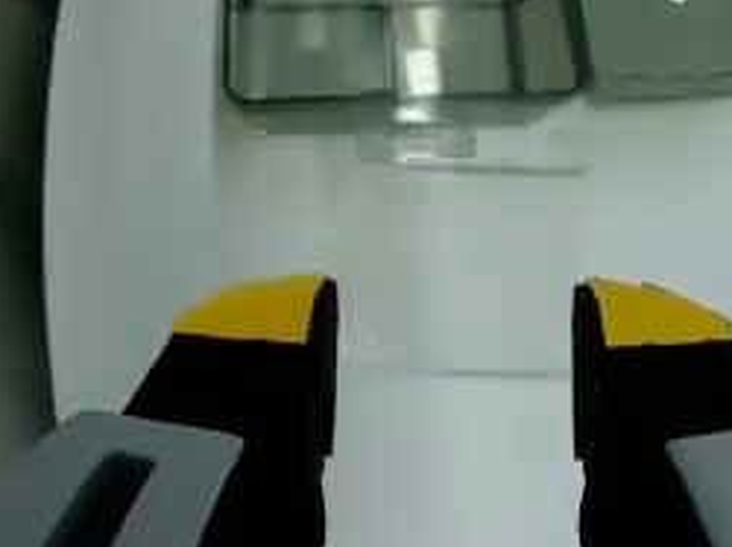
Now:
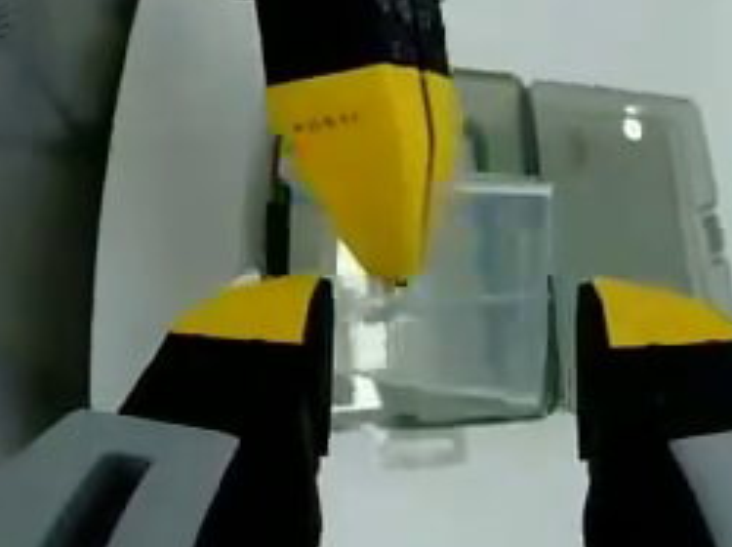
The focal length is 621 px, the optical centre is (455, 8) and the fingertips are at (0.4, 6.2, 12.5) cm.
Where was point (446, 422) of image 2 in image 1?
[454, 110]
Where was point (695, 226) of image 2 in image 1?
out of view
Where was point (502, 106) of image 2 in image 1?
out of view
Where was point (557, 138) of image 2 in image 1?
out of view
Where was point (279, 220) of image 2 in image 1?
out of view
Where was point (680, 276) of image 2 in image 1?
out of view
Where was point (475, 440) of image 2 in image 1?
[485, 136]
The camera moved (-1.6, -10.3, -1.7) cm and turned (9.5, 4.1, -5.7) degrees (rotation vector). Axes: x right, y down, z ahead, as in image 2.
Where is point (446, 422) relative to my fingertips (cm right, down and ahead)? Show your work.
Match in image 1: (454, 110)
Lens distortion: too large to triangulate
Depth ≈ 20.3 cm
Right of the camera ≈ -0.4 cm
Down from the camera ≈ 16.2 cm
Offset = (right, down, depth) - fingertips = (-0.4, 16.2, 20.3) - (0.4, 6.2, 12.5) = (-0.8, 10.0, 7.8) cm
Would the fingertips close on that exact spot? no
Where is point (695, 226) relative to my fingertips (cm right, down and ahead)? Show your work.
Match in image 1: out of view, so can't triangulate
Depth ≈ 30.8 cm
Right of the camera ≈ 13.2 cm
Down from the camera ≈ 12.0 cm
Offset = (right, down, depth) - fingertips = (13.2, 12.0, 30.8) - (0.4, 6.2, 12.5) = (12.8, 5.8, 18.3) cm
Would the fingertips close on that exact spot? no
